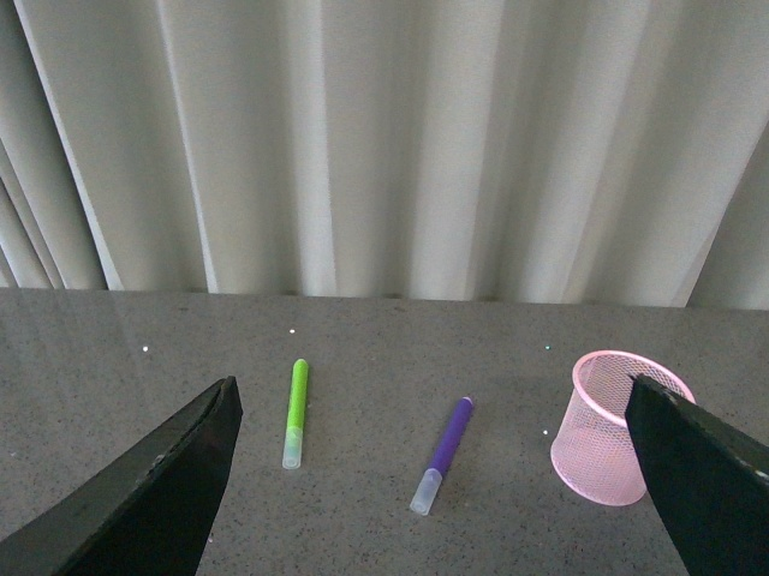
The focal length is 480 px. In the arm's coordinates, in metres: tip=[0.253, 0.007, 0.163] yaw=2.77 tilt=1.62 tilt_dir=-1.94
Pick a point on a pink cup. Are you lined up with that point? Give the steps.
Pink cup: pixel (609, 427)
Where the gripper would land if it went straight down: below the image
Gap right in the image ≈ 0.161 m
Gap up in the image ≈ 0.185 m
Image right, in the arm's axes = (cos(yaw), sin(yaw)) = (cos(2.77), sin(2.77)) = (-0.932, 0.363)
Image up, in the arm's axes = (-sin(yaw), cos(yaw)) = (-0.363, -0.932)
Move = gap right × image right + gap up × image up = 0.161 × (-0.932, 0.363) + 0.185 × (-0.363, -0.932) = (-0.217, -0.114) m
Goal = tip + move = (0.253, 0.007) + (-0.217, -0.114) = (0.036, -0.107) m
Distance to move = √((-0.217)² + (-0.114)²) = 0.245 m
Lined up (within 0.02 m)? 0.245 ≥ 0.02, so no
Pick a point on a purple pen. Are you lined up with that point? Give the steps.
Purple pen: pixel (443, 454)
Where the gripper would land if it went straight down: below the image
Gap right in the image ≈ 0.051 m
Gap up in the image ≈ 0.231 m
Image right, in the arm's axes = (cos(yaw), sin(yaw)) = (cos(2.77), sin(2.77)) = (-0.932, 0.363)
Image up, in the arm's axes = (-sin(yaw), cos(yaw)) = (-0.363, -0.932)
Move = gap right × image right + gap up × image up = 0.051 × (-0.932, 0.363) + 0.231 × (-0.363, -0.932) = (-0.131, -0.197) m
Goal = tip + move = (0.253, 0.007) + (-0.131, -0.197) = (0.122, -0.190) m
Distance to move = √((-0.131)² + (-0.197)²) = 0.237 m
Lined up (within 0.02 m)? 0.237 ≥ 0.02, so no
